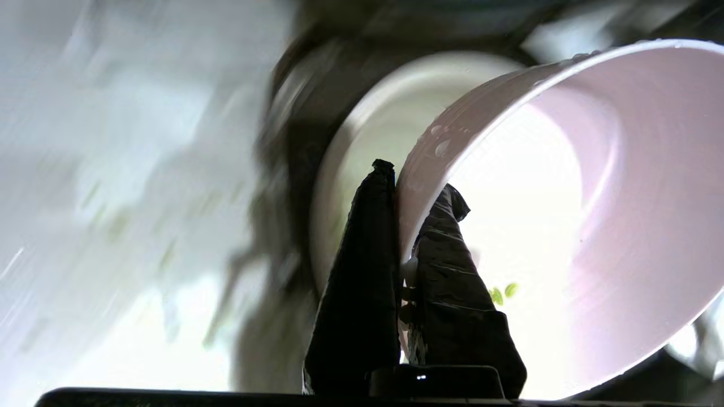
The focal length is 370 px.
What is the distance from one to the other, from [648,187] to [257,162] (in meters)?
0.341

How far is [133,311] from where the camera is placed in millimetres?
327

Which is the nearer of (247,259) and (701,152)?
(701,152)

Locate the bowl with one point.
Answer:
(565, 226)

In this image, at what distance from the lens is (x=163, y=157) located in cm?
36.7

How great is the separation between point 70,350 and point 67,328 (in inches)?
0.73

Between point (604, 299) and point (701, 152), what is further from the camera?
point (604, 299)

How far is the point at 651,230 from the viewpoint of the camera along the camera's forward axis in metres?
0.164

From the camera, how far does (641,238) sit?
0.547 ft

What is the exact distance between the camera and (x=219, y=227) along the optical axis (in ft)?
1.209

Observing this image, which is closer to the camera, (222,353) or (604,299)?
(604,299)

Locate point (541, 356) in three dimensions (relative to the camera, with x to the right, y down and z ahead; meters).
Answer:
(0.086, 0.071, 0.173)

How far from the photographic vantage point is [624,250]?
0.171m

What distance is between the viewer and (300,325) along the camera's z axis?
0.369m

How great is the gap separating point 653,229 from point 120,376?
39.5cm

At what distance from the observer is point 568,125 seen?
0.521ft

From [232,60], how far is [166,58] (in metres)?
0.067

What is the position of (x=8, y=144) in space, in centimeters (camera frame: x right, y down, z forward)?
(-32.0, -5.8, 32.8)
